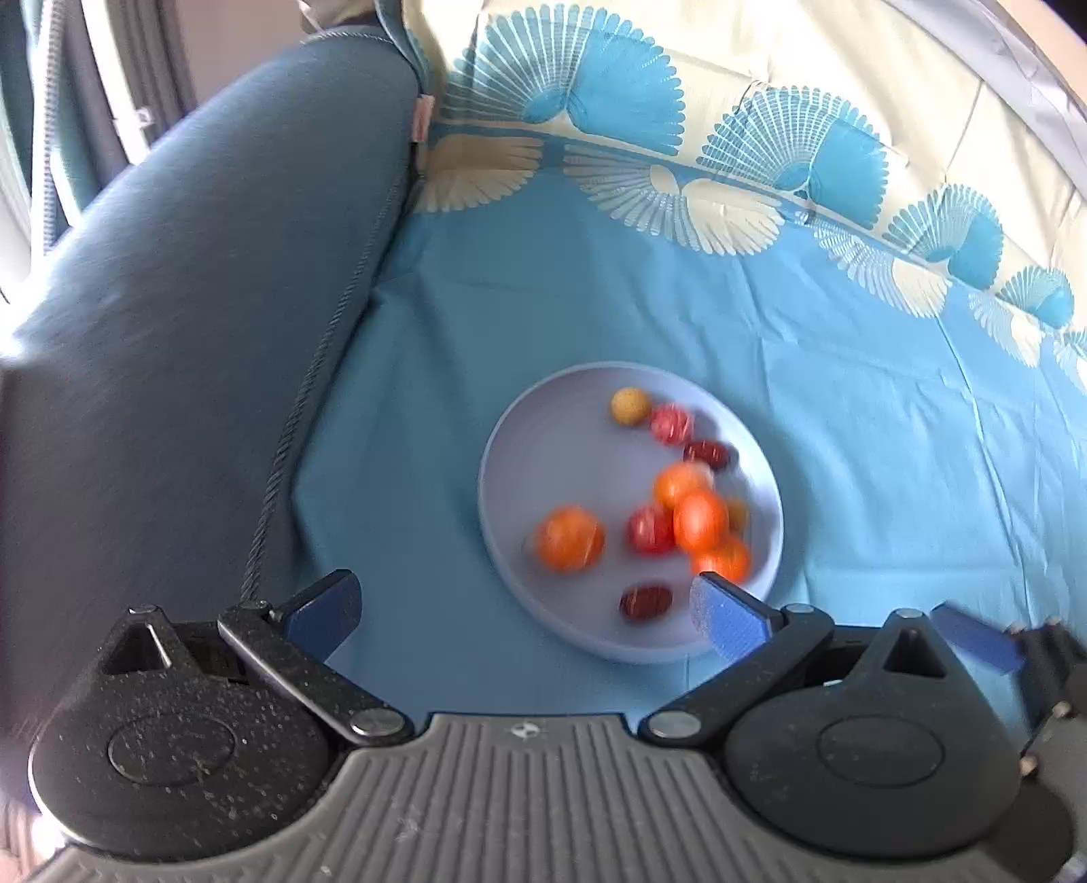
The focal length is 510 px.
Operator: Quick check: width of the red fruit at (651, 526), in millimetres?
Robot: I'd estimate 27 millimetres.
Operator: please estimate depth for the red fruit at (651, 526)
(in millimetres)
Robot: Somewhere near 293 millimetres.
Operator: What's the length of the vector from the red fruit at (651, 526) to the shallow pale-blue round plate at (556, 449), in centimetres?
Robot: Close to 8.0 centimetres.
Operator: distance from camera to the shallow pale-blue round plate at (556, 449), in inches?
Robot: 13.0 inches from the camera.
